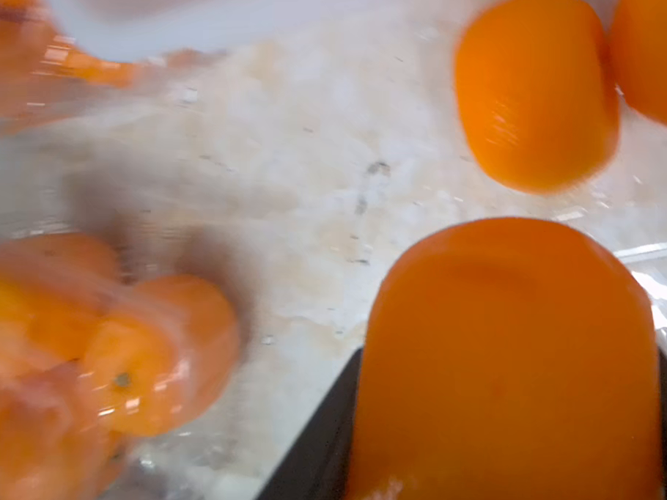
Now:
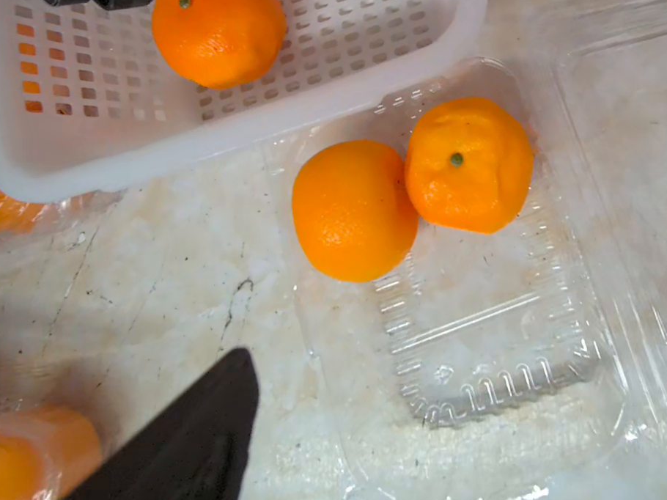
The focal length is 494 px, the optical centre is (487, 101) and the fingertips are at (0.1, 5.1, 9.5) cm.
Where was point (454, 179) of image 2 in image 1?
out of view
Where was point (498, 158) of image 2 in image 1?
out of view
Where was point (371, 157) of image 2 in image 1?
[568, 19]
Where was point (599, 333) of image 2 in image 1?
out of view
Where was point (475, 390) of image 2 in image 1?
out of view
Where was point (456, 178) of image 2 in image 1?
out of view
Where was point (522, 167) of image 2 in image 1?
out of view
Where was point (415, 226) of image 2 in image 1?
[618, 121]
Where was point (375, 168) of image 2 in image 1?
[574, 37]
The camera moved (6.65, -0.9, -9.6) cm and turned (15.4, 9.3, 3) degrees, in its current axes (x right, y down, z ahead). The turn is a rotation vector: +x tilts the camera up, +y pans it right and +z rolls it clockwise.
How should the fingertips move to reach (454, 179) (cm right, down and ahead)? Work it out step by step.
Match in image 1: out of view, so can't triangulate
Estimated depth ~ 27.6 cm
Right of the camera ~ -1.9 cm
Down from the camera ~ 4.0 cm
Offset = (right, down, depth) - fingertips = (-1.9, 4.0, 27.6) - (0.1, 5.1, 9.5) = (-2.0, -1.1, 18.1) cm
Is that point where the fingertips would close? no
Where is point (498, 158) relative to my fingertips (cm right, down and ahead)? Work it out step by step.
Match in image 1: out of view, so can't triangulate
Estimated depth ~ 27.9 cm
Right of the camera ~ 0.6 cm
Down from the camera ~ 3.0 cm
Offset = (right, down, depth) - fingertips = (0.6, 3.0, 27.9) - (0.1, 5.1, 9.5) = (0.5, -2.1, 18.4) cm
Is that point where the fingertips would close? no
